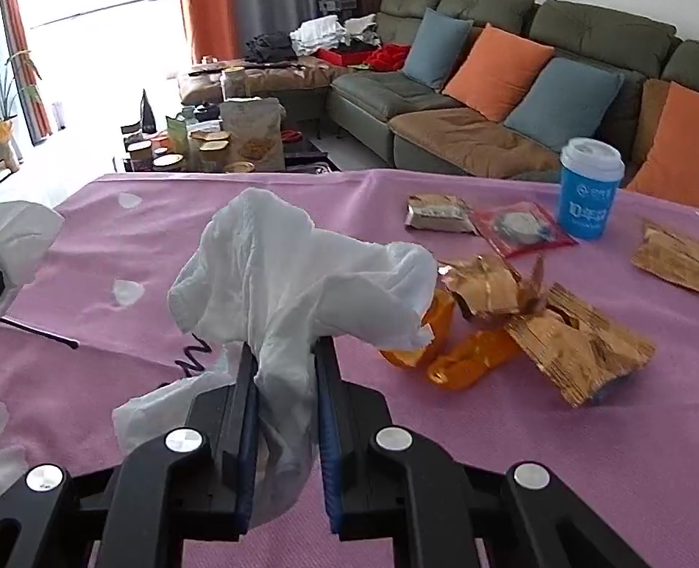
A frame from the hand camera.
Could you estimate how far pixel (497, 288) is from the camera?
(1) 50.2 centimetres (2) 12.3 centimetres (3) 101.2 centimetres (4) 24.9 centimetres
(4)
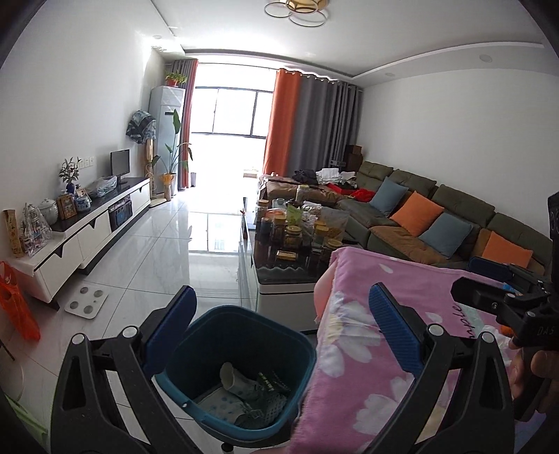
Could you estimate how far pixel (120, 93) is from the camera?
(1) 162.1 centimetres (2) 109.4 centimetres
(1)
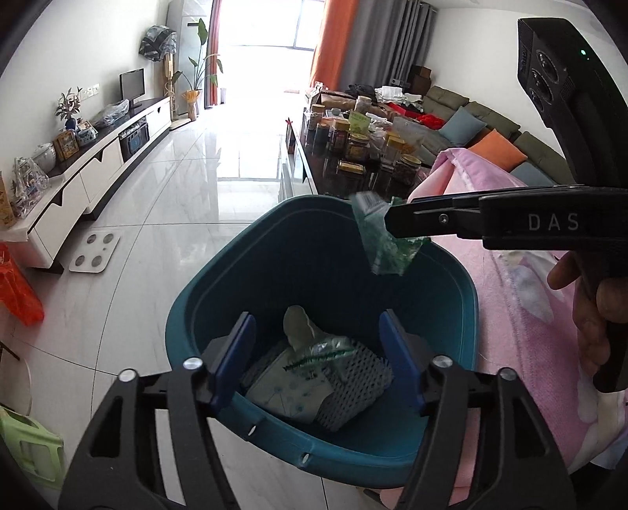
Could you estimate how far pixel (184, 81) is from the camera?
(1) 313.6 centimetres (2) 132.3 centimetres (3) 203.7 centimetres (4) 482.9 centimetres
(3)
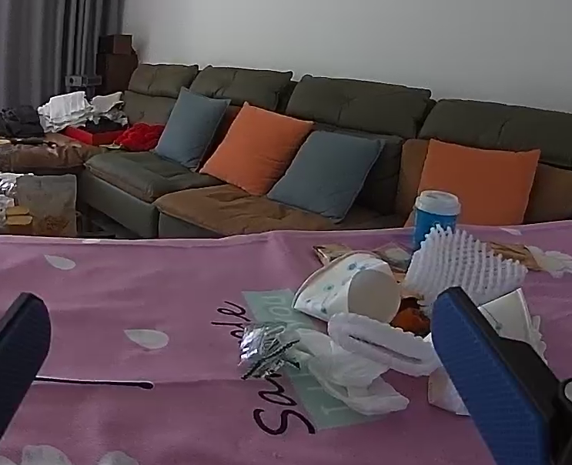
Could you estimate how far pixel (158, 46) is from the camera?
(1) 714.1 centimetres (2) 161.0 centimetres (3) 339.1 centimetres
(3)
